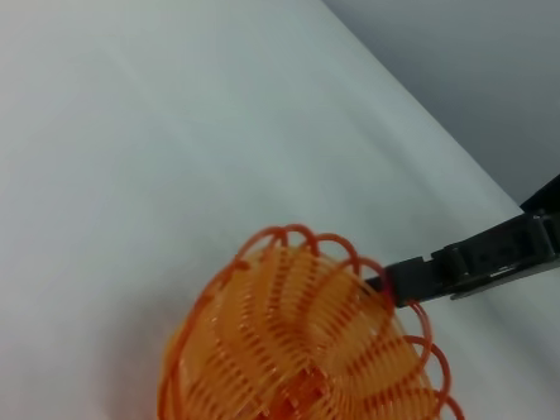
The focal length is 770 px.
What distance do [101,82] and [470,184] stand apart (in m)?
0.401

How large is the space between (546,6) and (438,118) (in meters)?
0.140

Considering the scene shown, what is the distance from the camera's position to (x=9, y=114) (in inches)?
14.25

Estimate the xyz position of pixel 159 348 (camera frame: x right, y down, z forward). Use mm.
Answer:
(-51, 59, 325)

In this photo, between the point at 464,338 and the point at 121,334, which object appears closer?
the point at 121,334

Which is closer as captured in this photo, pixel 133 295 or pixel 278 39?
pixel 133 295

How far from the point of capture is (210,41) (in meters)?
0.562

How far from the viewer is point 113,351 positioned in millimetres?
307

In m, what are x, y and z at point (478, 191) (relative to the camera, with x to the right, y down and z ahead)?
(0.180, -0.016, 0.719)

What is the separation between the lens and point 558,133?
0.758 m

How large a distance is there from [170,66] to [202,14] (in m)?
0.104

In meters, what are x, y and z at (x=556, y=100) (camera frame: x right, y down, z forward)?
(0.257, -0.102, 0.748)

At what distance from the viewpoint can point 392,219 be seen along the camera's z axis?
1.839ft

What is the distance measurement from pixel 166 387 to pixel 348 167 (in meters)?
0.303

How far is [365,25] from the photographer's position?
0.796 meters

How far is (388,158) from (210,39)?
0.175m

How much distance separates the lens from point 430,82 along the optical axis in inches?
31.10

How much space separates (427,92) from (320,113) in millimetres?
226

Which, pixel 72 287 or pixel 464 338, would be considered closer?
pixel 72 287

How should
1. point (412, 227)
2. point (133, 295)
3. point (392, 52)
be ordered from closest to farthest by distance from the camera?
point (133, 295)
point (412, 227)
point (392, 52)

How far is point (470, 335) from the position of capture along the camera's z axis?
0.519 m

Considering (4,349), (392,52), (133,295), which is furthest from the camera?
(392,52)

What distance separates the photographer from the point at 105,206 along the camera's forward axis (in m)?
0.363
